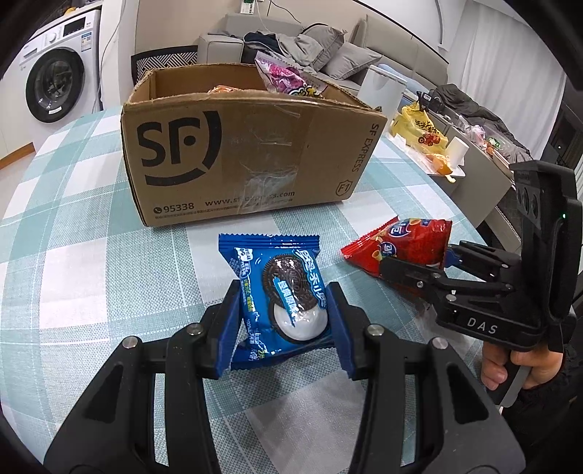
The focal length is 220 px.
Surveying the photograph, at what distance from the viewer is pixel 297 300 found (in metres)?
0.114

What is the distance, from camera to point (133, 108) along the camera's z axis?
0.342 feet

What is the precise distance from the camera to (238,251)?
12.5 cm

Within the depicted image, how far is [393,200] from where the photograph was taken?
319 millimetres

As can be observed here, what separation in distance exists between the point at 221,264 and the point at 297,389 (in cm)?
12.3

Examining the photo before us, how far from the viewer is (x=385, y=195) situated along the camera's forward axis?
32.1 cm

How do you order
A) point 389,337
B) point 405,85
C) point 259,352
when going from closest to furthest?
1. point 389,337
2. point 259,352
3. point 405,85

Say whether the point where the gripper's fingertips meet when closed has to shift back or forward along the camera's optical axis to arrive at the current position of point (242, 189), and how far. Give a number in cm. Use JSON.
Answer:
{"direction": "forward", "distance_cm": 6.7}

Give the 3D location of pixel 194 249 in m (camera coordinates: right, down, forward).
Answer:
(-0.084, 0.021, 0.193)

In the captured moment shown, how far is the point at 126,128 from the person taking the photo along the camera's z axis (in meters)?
0.112

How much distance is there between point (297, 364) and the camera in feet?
0.472

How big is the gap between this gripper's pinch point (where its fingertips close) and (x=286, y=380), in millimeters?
77

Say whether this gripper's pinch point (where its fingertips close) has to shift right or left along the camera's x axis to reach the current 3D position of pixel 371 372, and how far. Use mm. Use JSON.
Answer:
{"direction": "right", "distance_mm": 30}

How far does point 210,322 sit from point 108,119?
507 millimetres

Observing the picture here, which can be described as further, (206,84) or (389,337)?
(206,84)

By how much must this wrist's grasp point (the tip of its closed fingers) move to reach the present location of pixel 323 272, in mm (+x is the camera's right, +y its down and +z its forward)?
(37, 8, 78)

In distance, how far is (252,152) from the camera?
17.2 cm

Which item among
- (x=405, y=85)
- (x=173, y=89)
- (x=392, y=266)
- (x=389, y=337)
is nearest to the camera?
(x=389, y=337)

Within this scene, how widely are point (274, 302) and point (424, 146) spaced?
1.021 meters

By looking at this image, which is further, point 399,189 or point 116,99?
point 116,99

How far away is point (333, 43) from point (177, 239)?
209.3 centimetres

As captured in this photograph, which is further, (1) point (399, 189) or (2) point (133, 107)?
(1) point (399, 189)

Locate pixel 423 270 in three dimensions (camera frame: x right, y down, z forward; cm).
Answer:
(10.6, 3.4, 14.7)

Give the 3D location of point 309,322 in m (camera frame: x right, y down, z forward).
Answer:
(0.012, 0.049, 0.107)

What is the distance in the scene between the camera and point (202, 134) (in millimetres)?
143

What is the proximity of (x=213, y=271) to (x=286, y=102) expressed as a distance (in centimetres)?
15.0

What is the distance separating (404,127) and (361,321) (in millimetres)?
1021
